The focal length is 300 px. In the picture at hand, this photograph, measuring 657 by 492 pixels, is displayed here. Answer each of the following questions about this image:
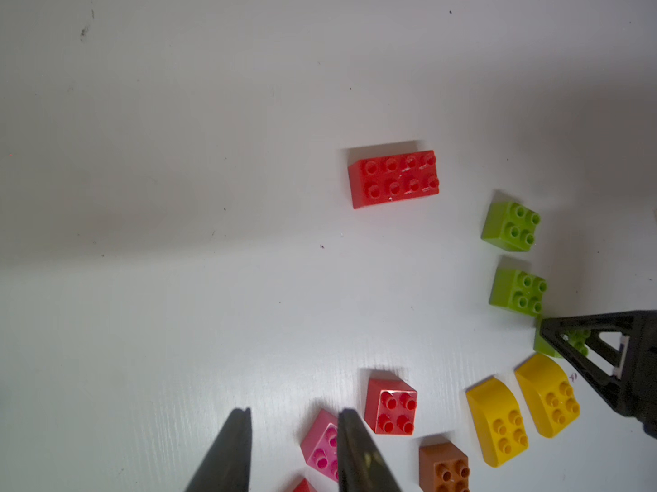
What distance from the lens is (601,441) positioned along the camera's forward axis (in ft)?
1.057

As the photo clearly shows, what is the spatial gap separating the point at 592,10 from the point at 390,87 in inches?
8.95

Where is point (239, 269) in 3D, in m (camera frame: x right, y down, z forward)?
(-0.065, 0.016, 0.214)

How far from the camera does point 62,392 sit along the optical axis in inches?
6.95

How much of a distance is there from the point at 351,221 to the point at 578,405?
0.248 m

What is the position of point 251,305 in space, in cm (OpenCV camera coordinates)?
(-5.7, 4.1, 21.7)

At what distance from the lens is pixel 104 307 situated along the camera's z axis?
0.609 ft

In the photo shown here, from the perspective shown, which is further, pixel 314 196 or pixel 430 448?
pixel 430 448

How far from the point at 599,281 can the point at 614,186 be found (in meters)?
0.089

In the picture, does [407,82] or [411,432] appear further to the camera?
[407,82]

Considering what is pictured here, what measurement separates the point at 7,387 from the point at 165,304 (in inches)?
4.12

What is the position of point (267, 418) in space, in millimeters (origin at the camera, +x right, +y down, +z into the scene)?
(-46, 120, 219)

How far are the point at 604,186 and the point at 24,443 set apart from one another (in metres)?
0.512

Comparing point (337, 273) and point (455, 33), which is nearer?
point (337, 273)

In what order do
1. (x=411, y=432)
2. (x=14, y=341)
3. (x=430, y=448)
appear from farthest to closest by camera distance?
(x=430, y=448), (x=411, y=432), (x=14, y=341)

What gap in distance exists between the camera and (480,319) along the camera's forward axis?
28.0 centimetres

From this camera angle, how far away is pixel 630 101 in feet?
1.104

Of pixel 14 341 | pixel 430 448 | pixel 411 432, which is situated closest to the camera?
pixel 14 341

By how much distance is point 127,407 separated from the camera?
0.189 m

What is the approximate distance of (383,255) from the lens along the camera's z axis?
0.251 m

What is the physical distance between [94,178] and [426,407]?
300 millimetres

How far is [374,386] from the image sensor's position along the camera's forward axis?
0.238 metres

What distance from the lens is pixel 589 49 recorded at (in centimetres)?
32.1
